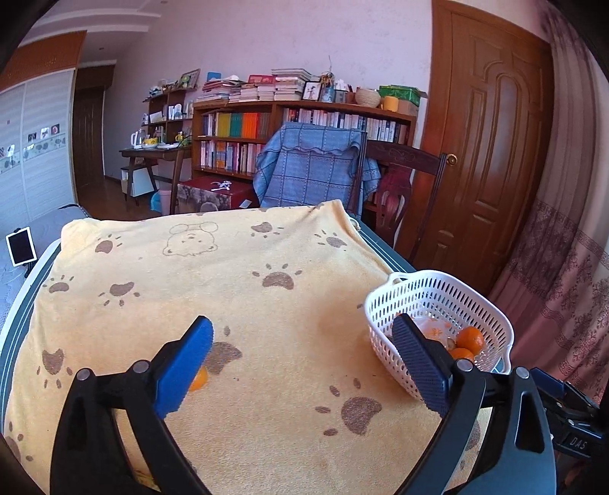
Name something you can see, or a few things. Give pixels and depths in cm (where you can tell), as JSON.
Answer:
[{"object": "basket", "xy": [438, 293], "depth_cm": 28.9}, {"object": "bookshelf", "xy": [276, 114], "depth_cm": 124.7}, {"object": "blue cloth", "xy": [312, 168], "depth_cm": 112.6}, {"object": "door", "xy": [495, 152]}]

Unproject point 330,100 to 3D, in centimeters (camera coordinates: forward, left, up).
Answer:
(112.2, -15.9, 85.0)

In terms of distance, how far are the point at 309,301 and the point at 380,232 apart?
0.88 metres

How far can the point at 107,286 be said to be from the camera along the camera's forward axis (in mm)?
257

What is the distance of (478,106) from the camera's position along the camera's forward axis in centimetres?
86.5

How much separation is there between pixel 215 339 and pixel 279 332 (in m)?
0.08

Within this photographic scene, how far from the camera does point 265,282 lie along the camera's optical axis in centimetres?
33.2

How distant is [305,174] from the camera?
115.1cm

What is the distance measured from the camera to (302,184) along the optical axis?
117.5 cm

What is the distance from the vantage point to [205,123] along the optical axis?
160.3 centimetres

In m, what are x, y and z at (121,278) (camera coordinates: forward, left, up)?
(0.281, 0.278, -0.042)

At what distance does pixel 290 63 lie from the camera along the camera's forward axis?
4.109 feet

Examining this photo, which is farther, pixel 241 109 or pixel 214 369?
pixel 241 109

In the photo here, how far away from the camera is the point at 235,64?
142.3 centimetres

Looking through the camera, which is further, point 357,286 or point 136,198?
point 136,198

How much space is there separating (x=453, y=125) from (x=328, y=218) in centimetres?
113.2

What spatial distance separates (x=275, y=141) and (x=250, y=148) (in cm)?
45.3

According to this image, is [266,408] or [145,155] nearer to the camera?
[266,408]
